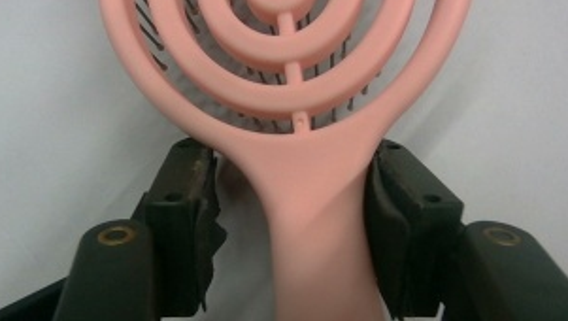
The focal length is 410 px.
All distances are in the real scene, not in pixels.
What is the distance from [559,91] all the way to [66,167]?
0.139 m

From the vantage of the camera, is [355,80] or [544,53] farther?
[544,53]

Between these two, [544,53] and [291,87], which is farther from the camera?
[544,53]

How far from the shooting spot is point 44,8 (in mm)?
113

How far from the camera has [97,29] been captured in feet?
0.373

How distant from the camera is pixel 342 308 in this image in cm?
7.6

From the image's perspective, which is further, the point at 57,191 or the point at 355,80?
the point at 57,191

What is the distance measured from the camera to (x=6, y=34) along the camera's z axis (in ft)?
0.364

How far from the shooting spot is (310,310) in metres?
0.076

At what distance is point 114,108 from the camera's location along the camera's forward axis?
110 millimetres

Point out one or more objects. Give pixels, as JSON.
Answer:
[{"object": "pink vented hairbrush", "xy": [287, 82]}]

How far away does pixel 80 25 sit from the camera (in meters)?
0.113

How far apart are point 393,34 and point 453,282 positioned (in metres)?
0.049

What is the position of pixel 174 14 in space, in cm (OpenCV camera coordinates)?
(-2.2, -2.9, 8.3)

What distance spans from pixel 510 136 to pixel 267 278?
78 mm

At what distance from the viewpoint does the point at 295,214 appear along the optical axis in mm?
82

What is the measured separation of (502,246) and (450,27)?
1.74 inches

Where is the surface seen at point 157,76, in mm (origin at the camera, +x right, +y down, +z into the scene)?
(-26, -17, 84)
